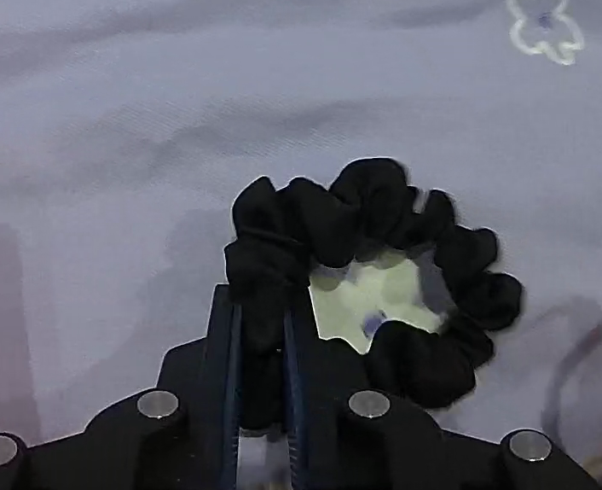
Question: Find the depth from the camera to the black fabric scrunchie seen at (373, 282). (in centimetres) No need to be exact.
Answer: 14 centimetres

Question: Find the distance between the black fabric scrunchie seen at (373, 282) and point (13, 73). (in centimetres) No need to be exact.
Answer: 13 centimetres

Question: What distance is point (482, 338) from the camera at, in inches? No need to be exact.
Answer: 5 inches

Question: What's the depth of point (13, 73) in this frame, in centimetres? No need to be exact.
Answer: 14 centimetres

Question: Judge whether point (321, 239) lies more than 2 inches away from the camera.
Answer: Yes

